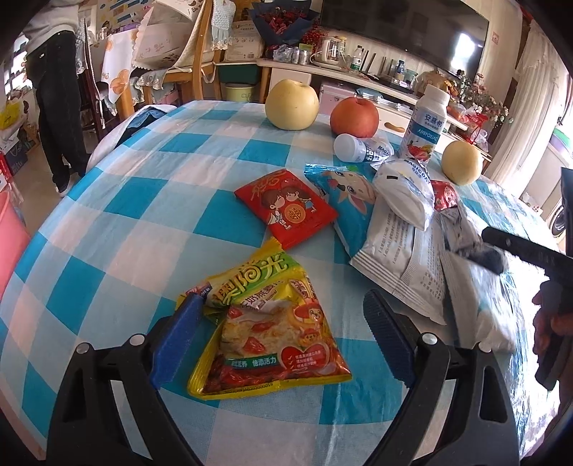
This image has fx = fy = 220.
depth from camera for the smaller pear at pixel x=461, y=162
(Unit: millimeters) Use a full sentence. Relative to the camera, the smaller pear at pixel x=461, y=162 sits at a depth of 260 millimeters.
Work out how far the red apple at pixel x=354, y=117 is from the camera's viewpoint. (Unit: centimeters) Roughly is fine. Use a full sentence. The camera is separated from the red apple at pixel x=354, y=117 by 27 centimeters.
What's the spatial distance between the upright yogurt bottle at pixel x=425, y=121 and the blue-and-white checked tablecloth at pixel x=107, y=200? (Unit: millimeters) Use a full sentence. The straight-line distance between the upright yogurt bottle at pixel x=425, y=121 and the blue-and-white checked tablecloth at pixel x=107, y=200 is 417 millimeters.
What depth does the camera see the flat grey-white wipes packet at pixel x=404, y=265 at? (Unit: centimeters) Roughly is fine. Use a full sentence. The range from the camera to the flat grey-white wipes packet at pixel x=404, y=265 is 13 centimeters.
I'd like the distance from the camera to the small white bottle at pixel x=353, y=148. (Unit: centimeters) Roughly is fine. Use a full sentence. In this image, the depth of the small white bottle at pixel x=353, y=148 is roughly 24 centimeters.
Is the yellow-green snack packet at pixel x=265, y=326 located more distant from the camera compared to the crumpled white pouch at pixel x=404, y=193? no
